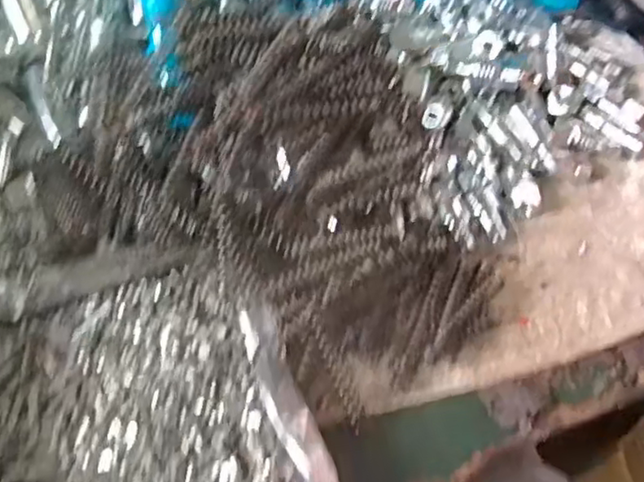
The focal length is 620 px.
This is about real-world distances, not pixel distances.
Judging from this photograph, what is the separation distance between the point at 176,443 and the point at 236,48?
240 millimetres

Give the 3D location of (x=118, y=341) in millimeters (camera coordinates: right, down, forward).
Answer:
(-114, 53, 348)

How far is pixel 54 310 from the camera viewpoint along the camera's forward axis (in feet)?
1.174

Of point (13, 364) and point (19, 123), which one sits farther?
point (19, 123)

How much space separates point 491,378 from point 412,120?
16.9cm

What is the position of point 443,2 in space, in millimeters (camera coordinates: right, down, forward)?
(97, -193, 480)

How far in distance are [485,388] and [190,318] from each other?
174 millimetres

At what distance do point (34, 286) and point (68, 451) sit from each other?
3.51 inches

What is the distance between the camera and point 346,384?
13.71 inches

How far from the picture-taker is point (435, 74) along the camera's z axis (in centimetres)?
45.3

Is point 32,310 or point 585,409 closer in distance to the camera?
point 32,310

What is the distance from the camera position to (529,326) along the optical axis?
0.407 meters

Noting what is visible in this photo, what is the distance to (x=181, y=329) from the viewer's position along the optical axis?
1.152 feet

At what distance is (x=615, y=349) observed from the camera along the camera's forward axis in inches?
15.95

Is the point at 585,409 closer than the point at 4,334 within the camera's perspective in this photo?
No

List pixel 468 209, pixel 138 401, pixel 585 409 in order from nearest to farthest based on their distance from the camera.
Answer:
pixel 138 401, pixel 585 409, pixel 468 209

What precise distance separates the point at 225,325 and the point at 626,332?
0.808 ft

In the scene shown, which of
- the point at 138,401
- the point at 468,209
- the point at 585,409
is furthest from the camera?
the point at 468,209

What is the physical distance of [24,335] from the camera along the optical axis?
34.6cm

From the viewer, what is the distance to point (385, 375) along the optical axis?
0.377 m

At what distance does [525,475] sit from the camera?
46.0 centimetres

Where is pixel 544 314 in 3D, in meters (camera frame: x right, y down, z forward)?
(0.137, 0.042, 0.412)

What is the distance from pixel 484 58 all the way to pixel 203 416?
30.7cm
